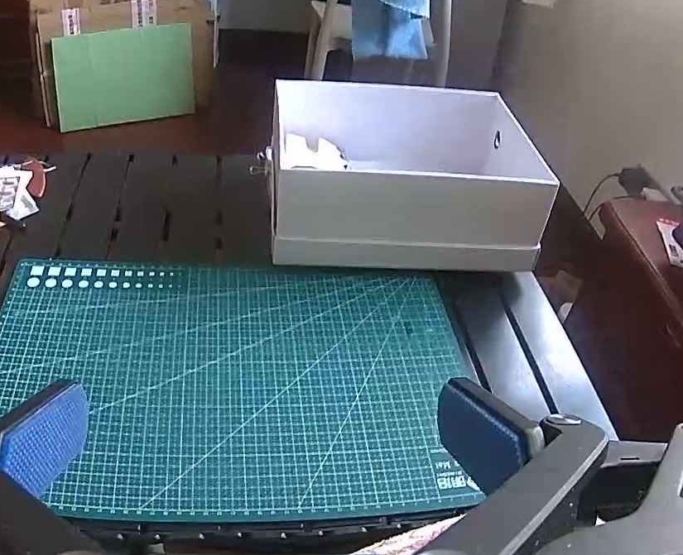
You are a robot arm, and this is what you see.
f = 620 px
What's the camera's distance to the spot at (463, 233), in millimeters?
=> Around 605 mm.
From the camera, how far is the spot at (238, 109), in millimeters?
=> I'd estimate 1931 mm.
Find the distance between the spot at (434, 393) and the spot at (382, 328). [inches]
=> Somewhere around 3.4 in.
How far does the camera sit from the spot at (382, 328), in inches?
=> It's 22.6 in away.
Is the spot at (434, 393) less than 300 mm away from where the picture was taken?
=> No.
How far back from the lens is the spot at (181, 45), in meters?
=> The camera is 1.738 m from the spot at (181, 45).
